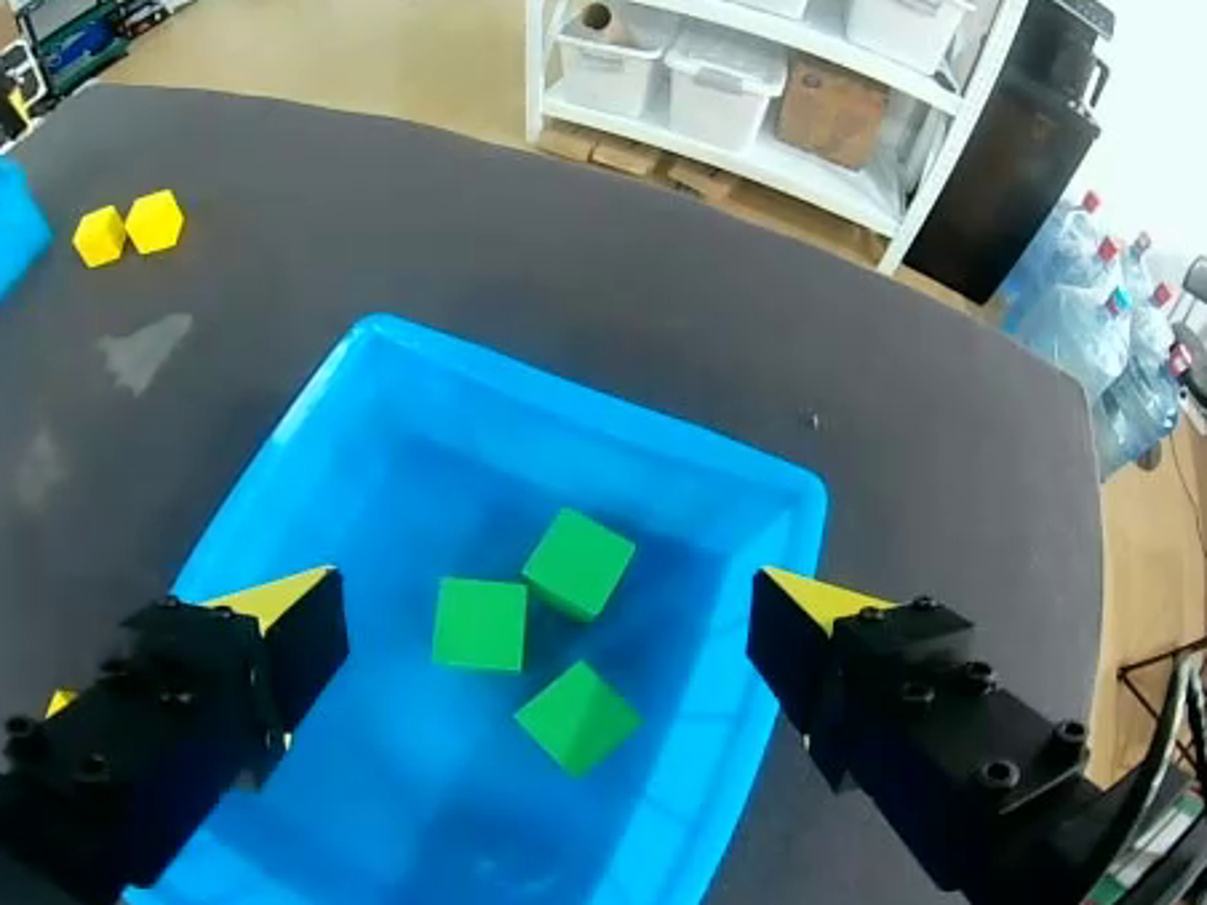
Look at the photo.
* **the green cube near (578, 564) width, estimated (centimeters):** 2.9
